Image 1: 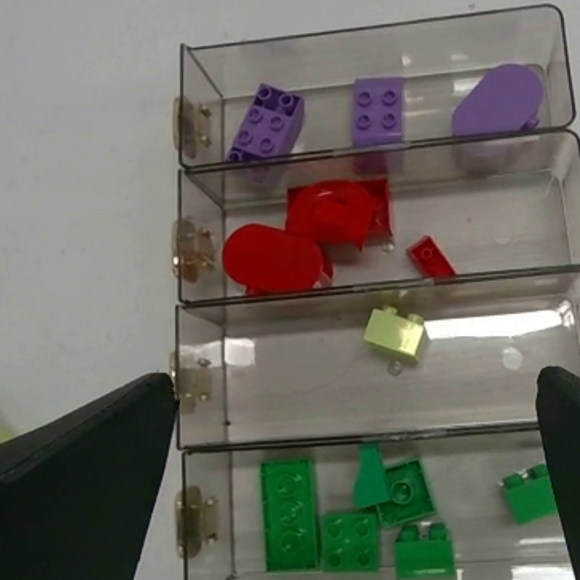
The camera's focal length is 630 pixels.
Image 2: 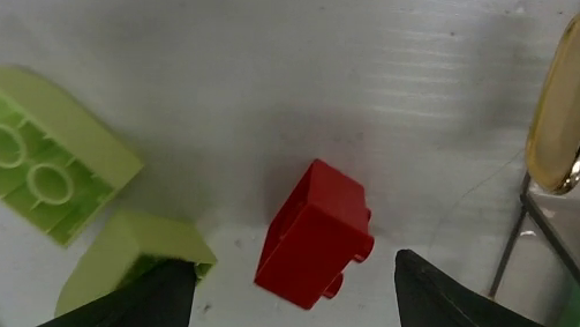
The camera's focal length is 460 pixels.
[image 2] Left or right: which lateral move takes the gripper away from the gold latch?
left
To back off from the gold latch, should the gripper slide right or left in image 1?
right
